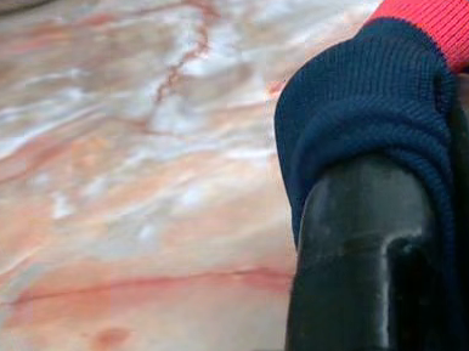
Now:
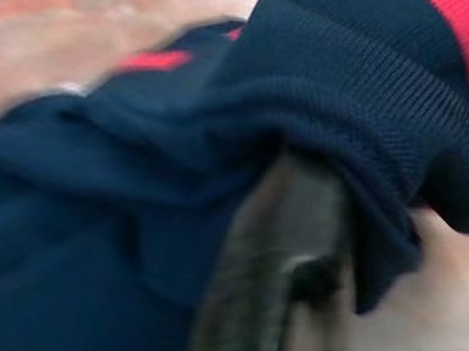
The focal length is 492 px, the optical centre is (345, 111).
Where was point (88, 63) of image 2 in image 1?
[68, 63]
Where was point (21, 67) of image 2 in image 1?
[28, 69]
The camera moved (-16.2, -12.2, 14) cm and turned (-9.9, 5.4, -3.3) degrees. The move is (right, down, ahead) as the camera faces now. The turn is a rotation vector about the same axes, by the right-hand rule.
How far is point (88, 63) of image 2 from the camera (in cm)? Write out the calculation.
In image 1: (68, 63)
Lens distortion: small
With the camera's turn undone = (68, 63) rotated by (9.9, -5.4, 3.3) degrees = (-3, -50)
Disparity in y = -50 − 63 = -113 px
Pixels from centre = -50 − 111 = -161 px
Depth = (focal length × move down − pixels from centre × move ahead) / disparity = (492 × (-12.2) − (-161) × 14) / (-113) = (-6002.4 − (-2254)) / (-113) = -3748.4 / (-113) = 33.2 cm
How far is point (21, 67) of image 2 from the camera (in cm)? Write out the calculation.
In image 1: (28, 69)
Lens distortion: small
With the camera's turn undone = (28, 69) rotated by (9.9, -5.4, 3.3) degrees = (-49, -47)
Disparity in y = -47 − 67 = -114 px
Pixels from centre = -47 − 111 = -158 px
Depth = (focal length × move down − pixels from centre × move ahead) / disparity = (492 × (-12.2) − (-158) × 14) / (-114) = (-6002.4 − (-2212)) / (-114) = -3790.4 / (-114) = 33.2 cm
